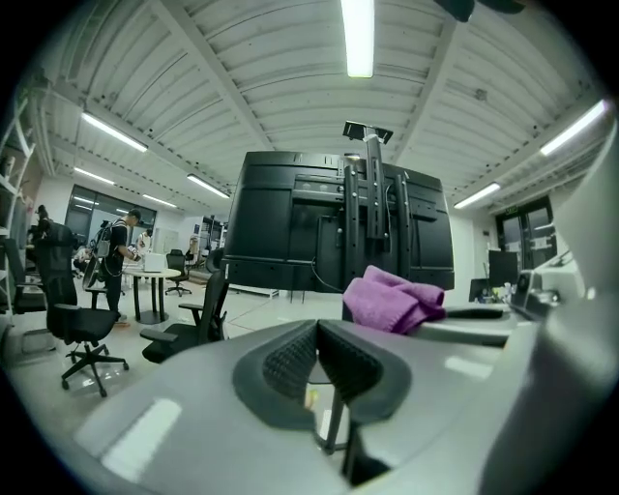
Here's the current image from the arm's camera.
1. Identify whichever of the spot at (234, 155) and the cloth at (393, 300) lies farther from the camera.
The spot at (234, 155).
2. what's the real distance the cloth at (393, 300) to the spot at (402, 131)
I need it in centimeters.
~234.7 centimeters.
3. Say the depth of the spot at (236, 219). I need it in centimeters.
~60.3 centimeters.
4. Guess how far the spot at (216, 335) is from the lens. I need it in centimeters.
~82.3 centimeters.
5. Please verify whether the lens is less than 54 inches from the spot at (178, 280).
No.
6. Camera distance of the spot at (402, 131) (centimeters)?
~143.8 centimeters.
